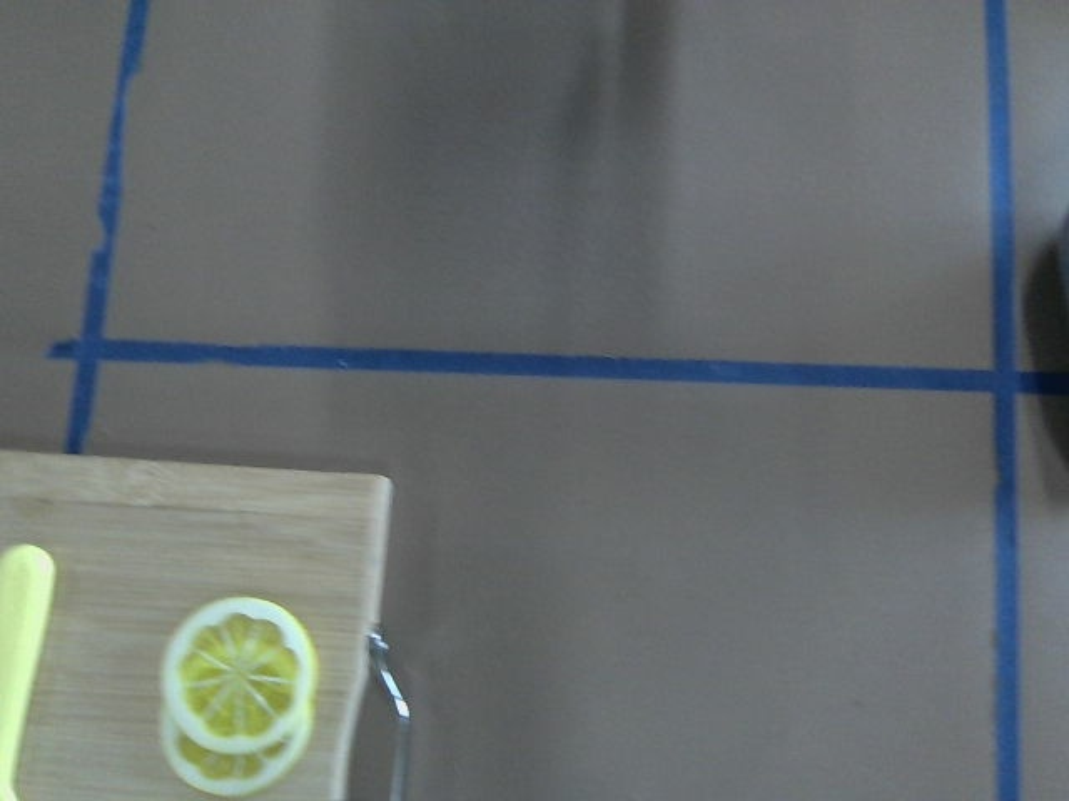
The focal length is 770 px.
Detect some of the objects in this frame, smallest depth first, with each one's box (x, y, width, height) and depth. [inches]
lemon slice: [160, 708, 152, 90]; 11.9 in
lemon slice: [160, 597, 157, 157]; 12.0 in
yellow handle knife: [0, 544, 55, 257]; 12.1 in
wooden cutting board: [0, 451, 391, 350]; 12.2 in
metal hook: [367, 626, 44, 175]; 12.7 in

